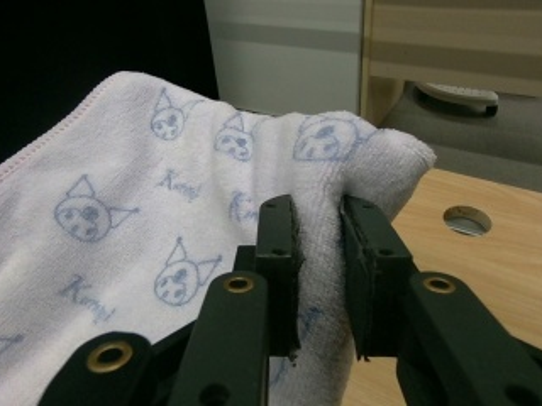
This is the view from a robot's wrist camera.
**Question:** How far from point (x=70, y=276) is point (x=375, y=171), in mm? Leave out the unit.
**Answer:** 107

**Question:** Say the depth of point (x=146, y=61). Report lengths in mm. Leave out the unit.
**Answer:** 1348

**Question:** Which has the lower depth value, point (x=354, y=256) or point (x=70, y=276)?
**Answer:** point (x=354, y=256)

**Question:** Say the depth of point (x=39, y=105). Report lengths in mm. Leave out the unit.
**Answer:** 1109

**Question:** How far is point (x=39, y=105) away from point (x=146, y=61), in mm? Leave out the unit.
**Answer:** 403

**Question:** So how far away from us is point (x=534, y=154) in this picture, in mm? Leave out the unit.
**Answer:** 1414

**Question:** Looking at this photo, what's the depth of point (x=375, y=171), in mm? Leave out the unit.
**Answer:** 96

